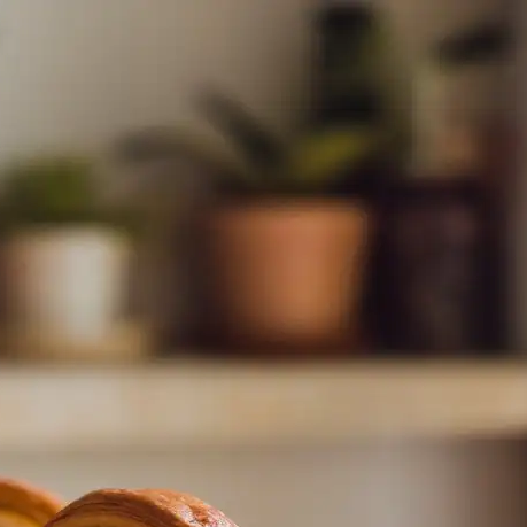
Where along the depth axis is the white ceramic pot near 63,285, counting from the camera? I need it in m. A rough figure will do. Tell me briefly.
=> It's about 2.2 meters away.
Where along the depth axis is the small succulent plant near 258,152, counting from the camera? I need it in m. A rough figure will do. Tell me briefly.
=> It's about 2.4 meters away.
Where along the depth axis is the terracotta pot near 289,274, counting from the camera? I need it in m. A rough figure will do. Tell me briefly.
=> It's about 2.3 meters away.
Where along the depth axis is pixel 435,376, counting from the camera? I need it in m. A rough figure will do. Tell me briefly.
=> It's about 2.2 meters away.
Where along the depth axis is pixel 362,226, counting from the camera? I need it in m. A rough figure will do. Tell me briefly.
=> It's about 2.4 meters away.
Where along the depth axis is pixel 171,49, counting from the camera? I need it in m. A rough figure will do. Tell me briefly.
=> It's about 2.4 meters away.
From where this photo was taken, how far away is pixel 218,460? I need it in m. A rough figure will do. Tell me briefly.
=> It's roughly 2.3 meters from the lens.
